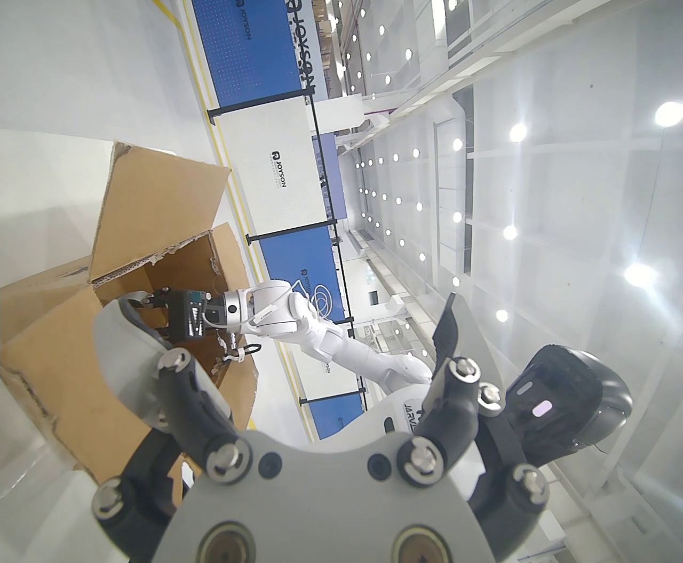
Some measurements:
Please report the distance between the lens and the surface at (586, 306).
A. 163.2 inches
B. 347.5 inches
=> A.
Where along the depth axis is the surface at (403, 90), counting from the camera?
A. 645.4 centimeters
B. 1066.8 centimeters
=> A.
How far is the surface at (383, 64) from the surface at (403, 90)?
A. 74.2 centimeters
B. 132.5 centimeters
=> B.
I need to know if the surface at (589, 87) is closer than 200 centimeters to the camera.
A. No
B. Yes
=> A.
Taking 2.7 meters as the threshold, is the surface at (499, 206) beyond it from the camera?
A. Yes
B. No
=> A.
